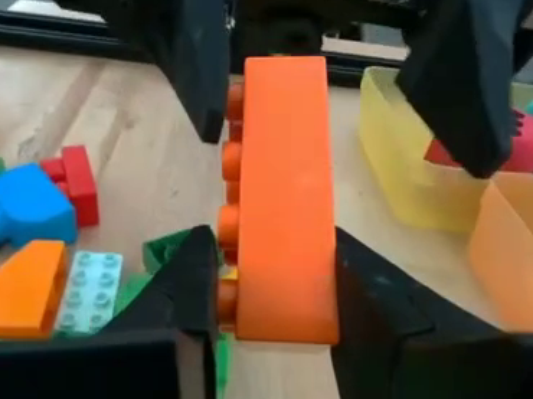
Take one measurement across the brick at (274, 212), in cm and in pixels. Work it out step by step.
Real size ≈ 6.6 cm
Endpoints: (270, 58), (279, 341)
Apparent size = √((279 − 270)² + (341 − 58)²) = 283 px
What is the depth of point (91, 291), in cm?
28.3
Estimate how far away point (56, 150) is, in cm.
41.2
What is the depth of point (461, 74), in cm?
13.2
